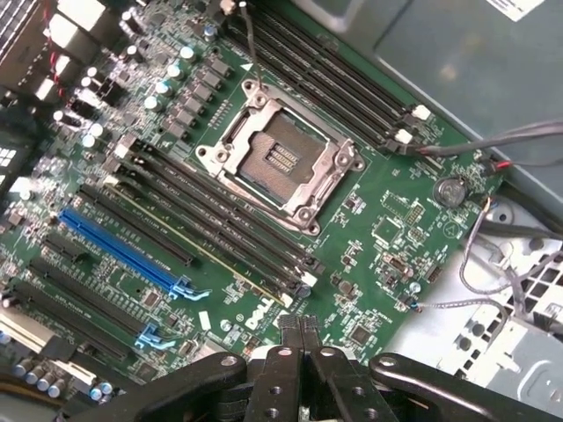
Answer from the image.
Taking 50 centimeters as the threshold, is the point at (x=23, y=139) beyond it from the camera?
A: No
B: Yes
A: No
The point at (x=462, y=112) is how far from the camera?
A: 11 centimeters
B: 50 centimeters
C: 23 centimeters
C: 23 centimeters
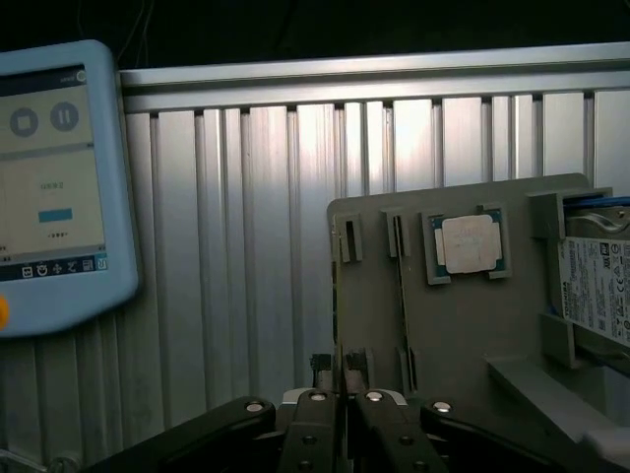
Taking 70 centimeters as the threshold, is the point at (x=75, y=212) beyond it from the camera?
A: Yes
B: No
B: No
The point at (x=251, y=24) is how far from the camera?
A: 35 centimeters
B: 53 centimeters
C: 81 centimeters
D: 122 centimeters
D: 122 centimeters
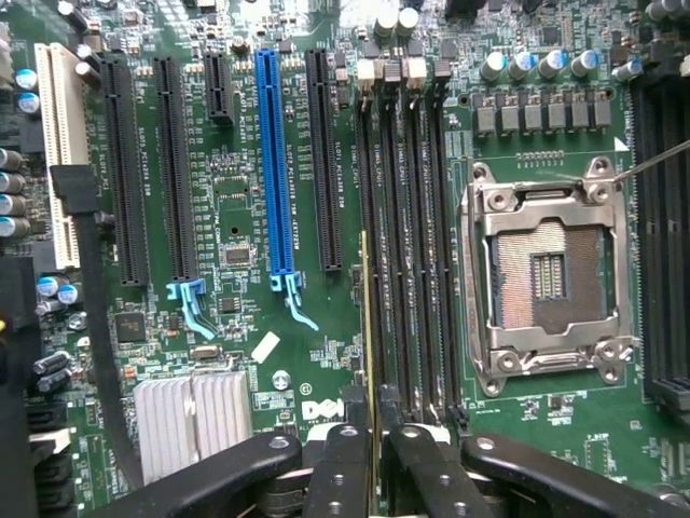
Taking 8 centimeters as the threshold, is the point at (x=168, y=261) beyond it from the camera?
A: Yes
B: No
A: Yes
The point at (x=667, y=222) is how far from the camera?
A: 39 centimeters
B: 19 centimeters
B: 19 centimeters
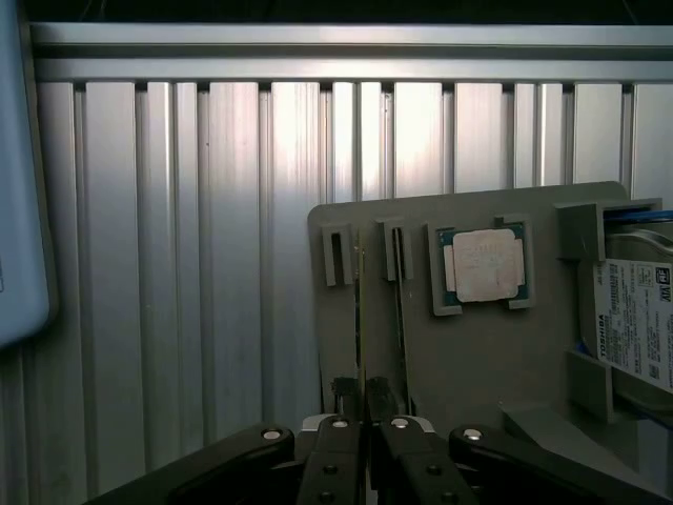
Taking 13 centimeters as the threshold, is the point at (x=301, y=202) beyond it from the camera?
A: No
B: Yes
B: Yes
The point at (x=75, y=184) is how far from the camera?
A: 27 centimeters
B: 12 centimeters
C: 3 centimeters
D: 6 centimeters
A: 27 centimeters
